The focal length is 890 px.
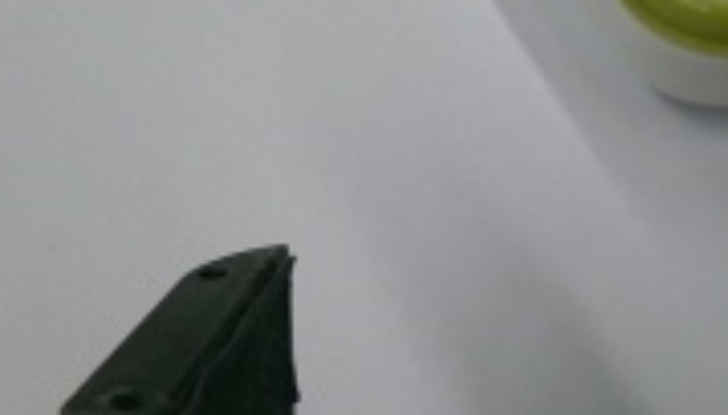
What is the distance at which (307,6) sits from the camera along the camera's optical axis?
0.611ft

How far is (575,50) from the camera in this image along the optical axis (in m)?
0.17

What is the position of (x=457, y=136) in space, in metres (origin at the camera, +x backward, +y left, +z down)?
(-0.169, -0.018, -0.014)

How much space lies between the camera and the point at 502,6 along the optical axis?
175mm

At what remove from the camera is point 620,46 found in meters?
0.16

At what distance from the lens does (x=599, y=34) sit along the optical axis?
6.62 inches

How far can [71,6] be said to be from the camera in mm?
201

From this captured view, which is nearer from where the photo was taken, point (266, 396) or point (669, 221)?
point (266, 396)

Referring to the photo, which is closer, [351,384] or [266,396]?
[266,396]

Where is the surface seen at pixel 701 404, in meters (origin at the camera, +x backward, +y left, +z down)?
(-0.143, -0.057, 0.033)

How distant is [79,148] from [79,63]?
0.02 metres

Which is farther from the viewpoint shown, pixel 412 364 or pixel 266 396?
pixel 412 364

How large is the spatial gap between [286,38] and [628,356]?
93 millimetres

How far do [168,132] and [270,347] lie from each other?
10.6 cm

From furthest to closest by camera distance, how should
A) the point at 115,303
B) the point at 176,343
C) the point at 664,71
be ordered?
the point at 115,303
the point at 664,71
the point at 176,343

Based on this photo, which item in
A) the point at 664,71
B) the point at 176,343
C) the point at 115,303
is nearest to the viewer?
the point at 176,343

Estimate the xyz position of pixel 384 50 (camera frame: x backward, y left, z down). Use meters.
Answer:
(-0.178, -0.005, -0.031)

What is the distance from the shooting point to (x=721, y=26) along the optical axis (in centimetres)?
12.8

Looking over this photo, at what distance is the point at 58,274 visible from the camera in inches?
7.17

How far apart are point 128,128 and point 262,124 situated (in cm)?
2.9

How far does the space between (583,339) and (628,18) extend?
56 millimetres

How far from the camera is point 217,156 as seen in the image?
181 mm

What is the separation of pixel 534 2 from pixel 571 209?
0.04 metres
